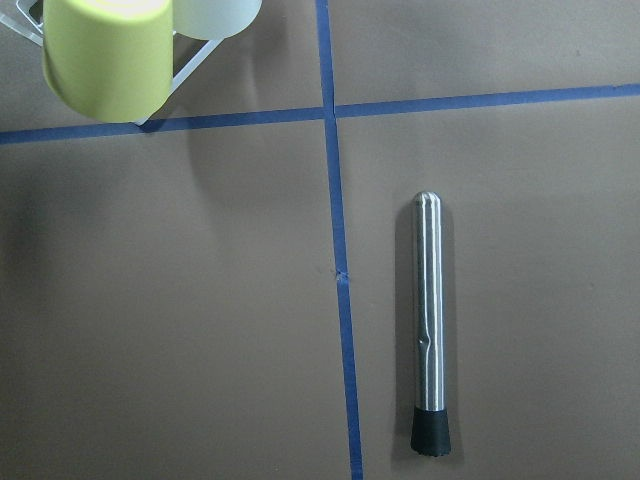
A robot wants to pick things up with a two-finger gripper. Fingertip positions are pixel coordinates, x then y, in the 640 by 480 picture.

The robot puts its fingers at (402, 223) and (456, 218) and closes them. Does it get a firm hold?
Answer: No

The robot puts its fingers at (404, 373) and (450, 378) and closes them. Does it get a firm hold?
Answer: Yes

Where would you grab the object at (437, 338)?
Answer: [[401, 321], [455, 321]]

